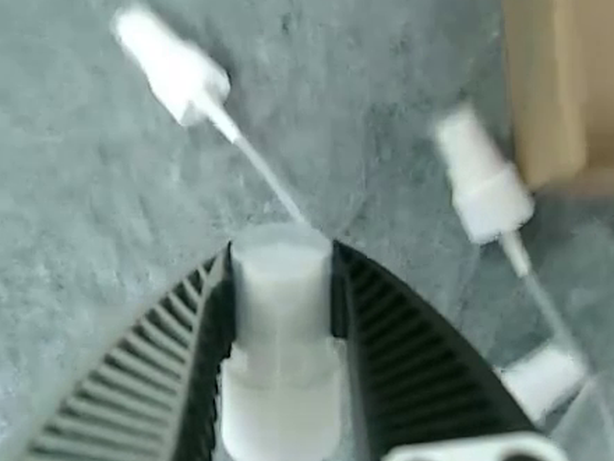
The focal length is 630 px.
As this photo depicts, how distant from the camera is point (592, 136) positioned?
247 mm

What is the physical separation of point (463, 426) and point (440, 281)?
0.510 ft

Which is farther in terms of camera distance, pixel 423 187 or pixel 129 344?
pixel 423 187

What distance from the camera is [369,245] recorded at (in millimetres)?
243

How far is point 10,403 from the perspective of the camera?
0.249 m

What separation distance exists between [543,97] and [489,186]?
0.037 meters

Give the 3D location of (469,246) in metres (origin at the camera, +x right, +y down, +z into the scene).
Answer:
(0.062, 0.006, 0.241)

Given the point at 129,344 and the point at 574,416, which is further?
the point at 574,416

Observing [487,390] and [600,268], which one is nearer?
[487,390]

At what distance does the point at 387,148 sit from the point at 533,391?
0.105 metres

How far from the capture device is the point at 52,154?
0.257 meters

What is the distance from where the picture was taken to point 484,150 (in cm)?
23.5

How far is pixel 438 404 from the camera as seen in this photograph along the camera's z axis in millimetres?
92

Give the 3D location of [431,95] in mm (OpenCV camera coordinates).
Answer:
(51, -55, 252)

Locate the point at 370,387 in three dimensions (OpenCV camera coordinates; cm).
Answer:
(1.0, 2.4, 9.7)

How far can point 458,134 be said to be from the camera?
0.239m

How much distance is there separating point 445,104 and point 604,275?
8.9cm

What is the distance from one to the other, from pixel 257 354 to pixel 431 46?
0.171 meters

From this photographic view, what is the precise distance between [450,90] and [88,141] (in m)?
0.148

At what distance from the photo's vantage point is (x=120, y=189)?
255 millimetres

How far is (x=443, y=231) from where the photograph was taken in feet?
0.794
